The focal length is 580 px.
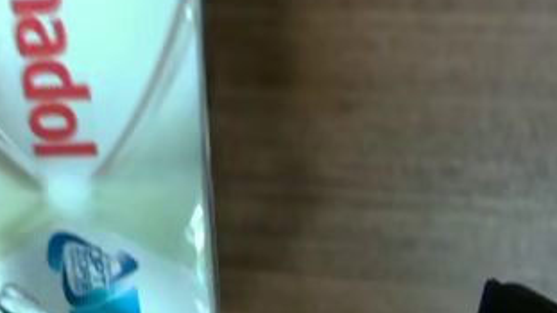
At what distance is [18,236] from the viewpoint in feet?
0.361

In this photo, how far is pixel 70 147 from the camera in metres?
0.103

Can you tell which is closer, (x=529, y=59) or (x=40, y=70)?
(x=40, y=70)

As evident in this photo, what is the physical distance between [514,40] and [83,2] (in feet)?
0.292

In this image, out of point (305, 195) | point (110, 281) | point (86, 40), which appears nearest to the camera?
point (86, 40)

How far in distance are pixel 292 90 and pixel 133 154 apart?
0.041m

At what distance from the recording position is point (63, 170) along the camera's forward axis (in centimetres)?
10.4

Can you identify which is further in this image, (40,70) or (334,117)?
(334,117)

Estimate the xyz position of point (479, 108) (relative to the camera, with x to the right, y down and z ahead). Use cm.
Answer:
(4.4, -1.1, 13.3)

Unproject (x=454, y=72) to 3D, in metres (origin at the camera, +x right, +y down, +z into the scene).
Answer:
(0.037, -0.018, 0.129)

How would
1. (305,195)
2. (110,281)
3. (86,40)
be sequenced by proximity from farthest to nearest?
(305,195) → (110,281) → (86,40)

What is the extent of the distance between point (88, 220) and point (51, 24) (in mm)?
38

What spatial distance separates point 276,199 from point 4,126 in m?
0.065

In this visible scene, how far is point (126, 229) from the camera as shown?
0.362 feet

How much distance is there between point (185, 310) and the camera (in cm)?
11.9

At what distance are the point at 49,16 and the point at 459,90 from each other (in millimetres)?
87

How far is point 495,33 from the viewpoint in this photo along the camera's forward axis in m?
0.126

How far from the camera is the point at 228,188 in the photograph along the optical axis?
0.454ft

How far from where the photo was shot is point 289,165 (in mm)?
137

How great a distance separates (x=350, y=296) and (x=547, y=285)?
48 mm

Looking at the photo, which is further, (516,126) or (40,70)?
(516,126)

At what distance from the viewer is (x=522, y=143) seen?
13.7 cm

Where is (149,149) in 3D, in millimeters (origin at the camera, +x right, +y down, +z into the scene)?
(-23, -1, 104)
